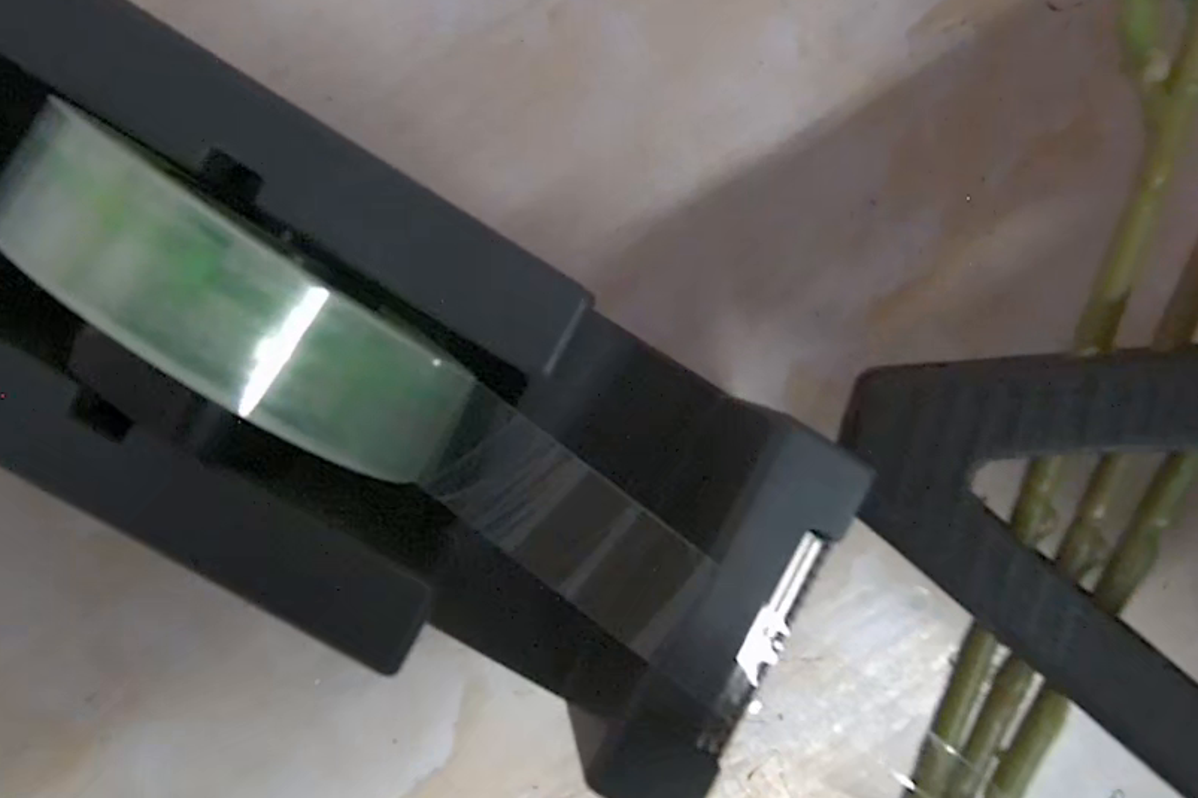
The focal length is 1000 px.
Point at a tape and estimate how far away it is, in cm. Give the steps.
Pixel: (223, 331)
Edges: (10, 165), (679, 615)
Size in pixels = √((679 − 10)² + (615 − 165)²) = 806 px
True size ≈ 7.6 cm
Depth = focal length × true size / size in pixels = 1000 × 7.6 / 806 = 9.4 cm
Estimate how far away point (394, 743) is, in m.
0.16
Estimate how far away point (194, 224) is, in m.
0.09
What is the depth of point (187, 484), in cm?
9.8
